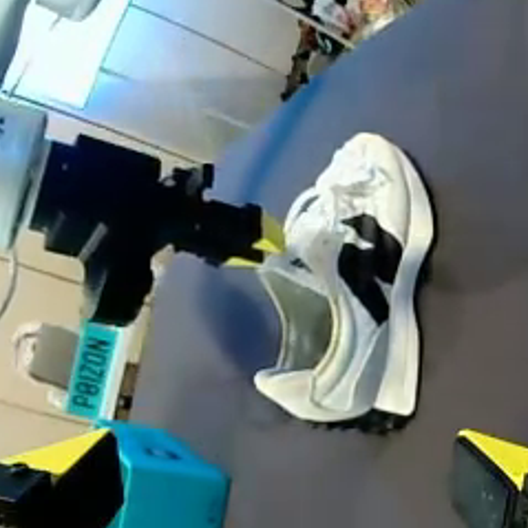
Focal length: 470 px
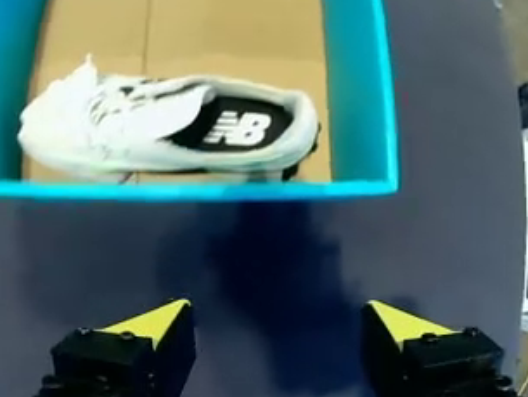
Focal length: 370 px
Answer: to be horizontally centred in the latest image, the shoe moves right.
